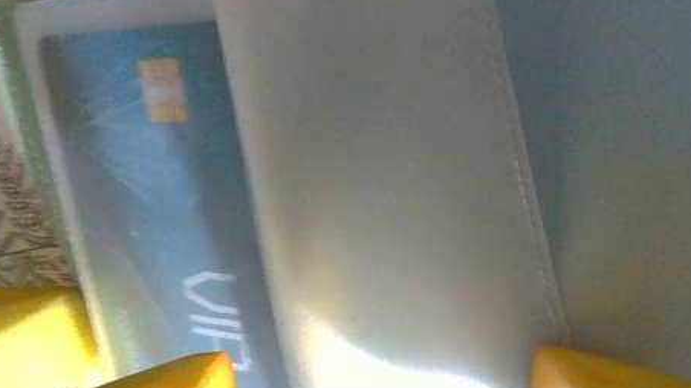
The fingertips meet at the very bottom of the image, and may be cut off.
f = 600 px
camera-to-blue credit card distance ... 4 inches
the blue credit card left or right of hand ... left
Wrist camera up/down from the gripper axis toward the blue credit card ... up
